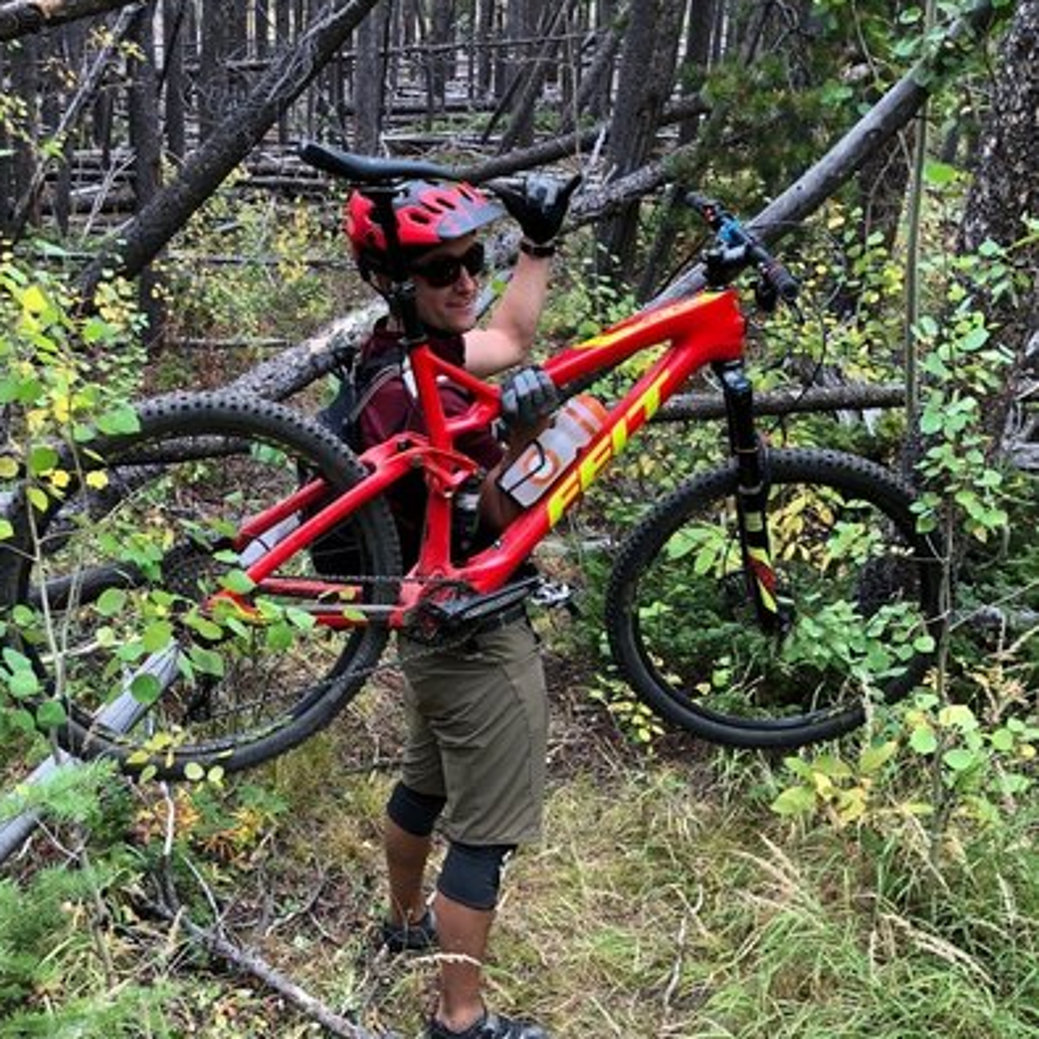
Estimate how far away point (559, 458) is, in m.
3.256
